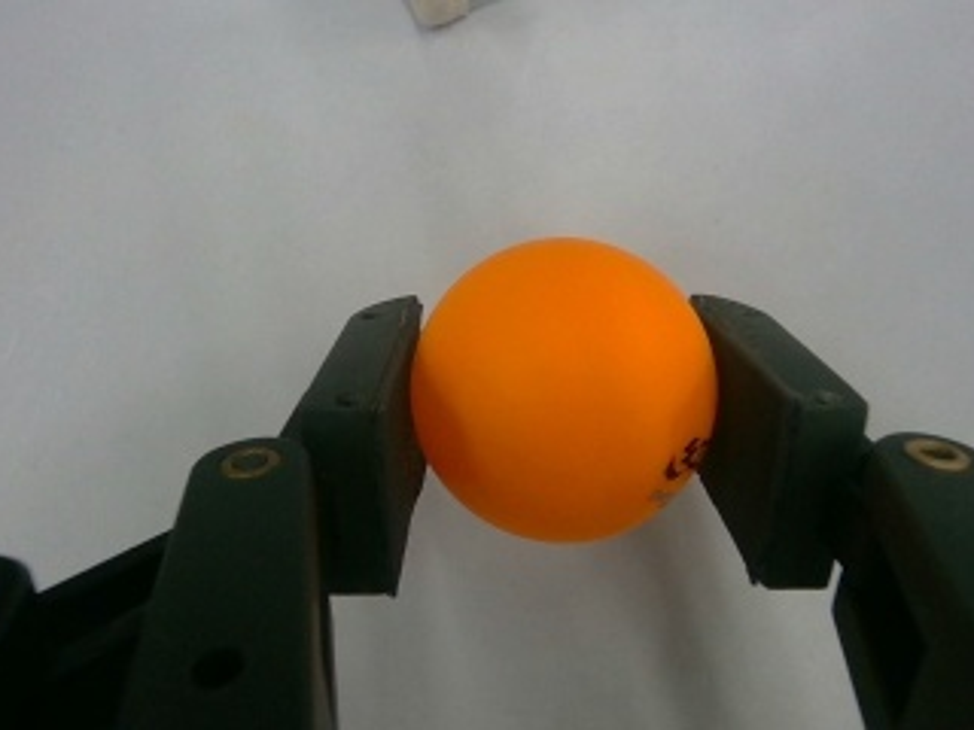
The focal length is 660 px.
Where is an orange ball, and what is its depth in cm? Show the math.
Pixel: (564, 363)
Edges: (563, 238), (563, 539)
Size in pixels = 539 - 238 = 301 px
Real size ≈ 4.2 cm
Distance = focal length * real size / size in pixels = 660 * 4.2 / 301 = 9.2 cm
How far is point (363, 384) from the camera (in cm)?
8.1
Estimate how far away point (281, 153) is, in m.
0.15
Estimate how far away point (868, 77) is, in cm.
13.5
